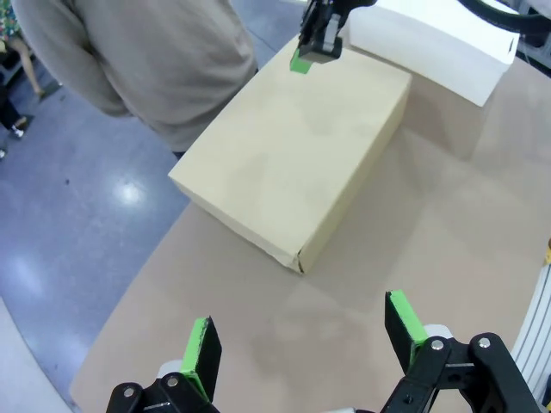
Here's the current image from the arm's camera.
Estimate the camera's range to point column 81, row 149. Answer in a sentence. The depth is 177.2 cm.
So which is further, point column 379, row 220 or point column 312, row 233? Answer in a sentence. Point column 379, row 220 is the more distant one.
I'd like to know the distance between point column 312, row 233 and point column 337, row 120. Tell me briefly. Roughly 16.5 cm in a straight line.
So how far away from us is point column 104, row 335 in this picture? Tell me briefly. Roughly 46.5 cm.
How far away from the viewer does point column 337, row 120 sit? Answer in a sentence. It's 40.7 cm away.
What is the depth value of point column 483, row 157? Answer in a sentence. It's roughly 48.9 cm from the lens.
